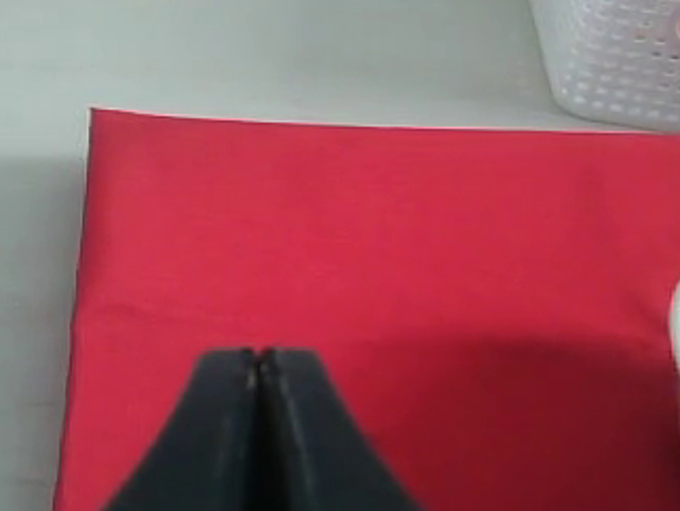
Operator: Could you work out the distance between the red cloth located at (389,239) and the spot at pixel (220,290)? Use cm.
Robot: 6.8 cm
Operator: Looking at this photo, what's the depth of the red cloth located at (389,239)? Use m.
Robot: 0.386 m
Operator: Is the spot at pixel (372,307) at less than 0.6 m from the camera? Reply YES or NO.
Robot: YES
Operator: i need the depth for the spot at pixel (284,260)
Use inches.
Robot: 14.6 in
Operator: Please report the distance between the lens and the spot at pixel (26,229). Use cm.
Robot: 39.0 cm
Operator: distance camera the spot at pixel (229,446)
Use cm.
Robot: 9.3 cm
